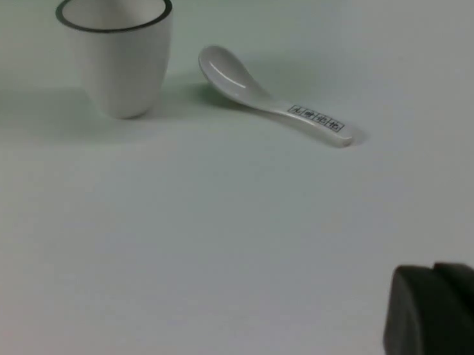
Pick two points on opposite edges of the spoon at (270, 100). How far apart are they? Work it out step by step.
True size ≈ 12.8 cm
Edge pixels: (199, 55), (342, 146)
Size in pixels = √((342 - 199)² + (146 - 55)²) = 169 px
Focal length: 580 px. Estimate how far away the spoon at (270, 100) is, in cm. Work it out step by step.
Depth = focal length × true size / size in pixels = 580 × 12.8 / 169 = 43.9 cm
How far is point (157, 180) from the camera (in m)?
0.37
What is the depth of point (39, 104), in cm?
43.9
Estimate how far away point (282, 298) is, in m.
0.29
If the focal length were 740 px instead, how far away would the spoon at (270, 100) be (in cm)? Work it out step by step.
Depth = focal length × true size / size in pixels = 740 × 12.8 / 169 = 56.0 cm
